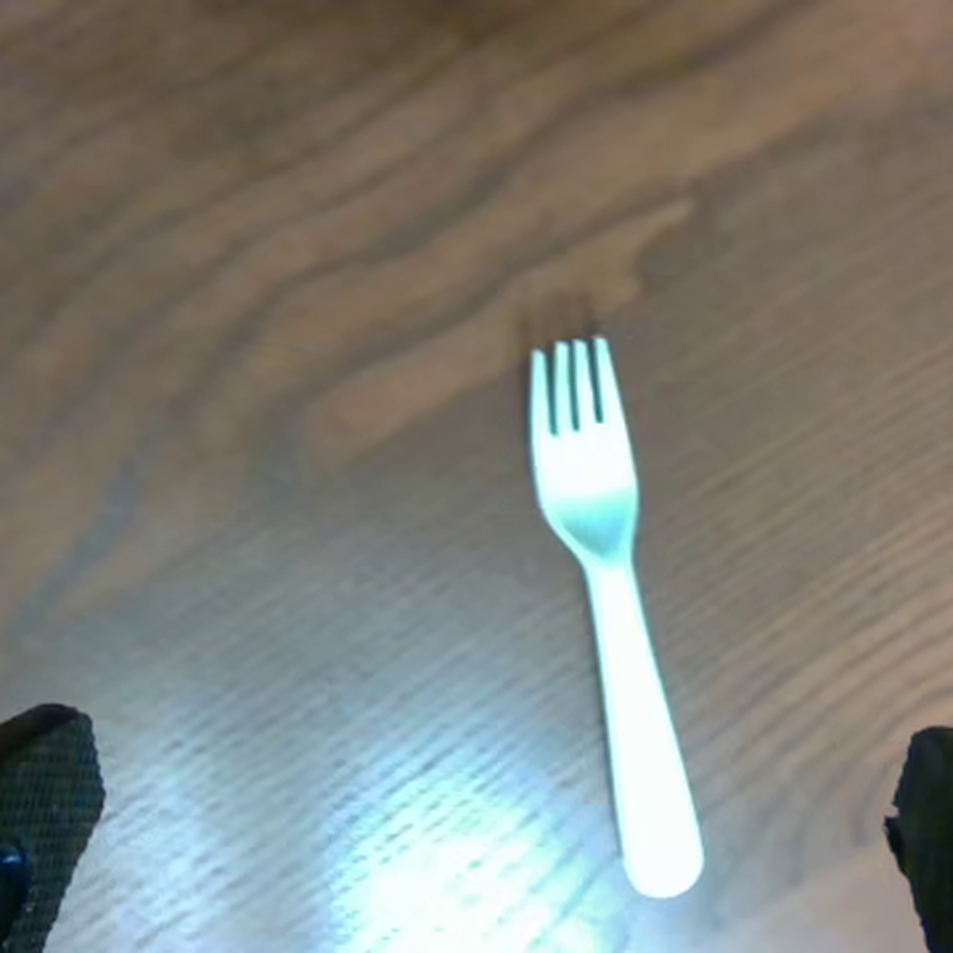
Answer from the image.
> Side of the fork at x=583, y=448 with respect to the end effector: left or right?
right
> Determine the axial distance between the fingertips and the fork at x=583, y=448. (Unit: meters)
0.127
